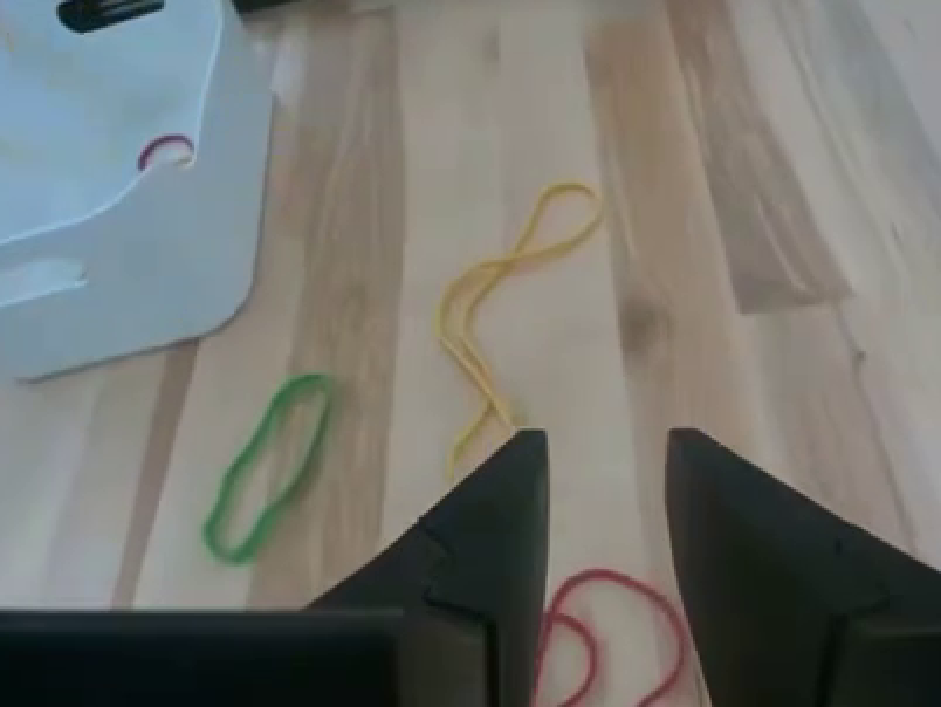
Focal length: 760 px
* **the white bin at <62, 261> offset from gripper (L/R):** left 7.4 inches
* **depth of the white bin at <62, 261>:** 11.0 inches
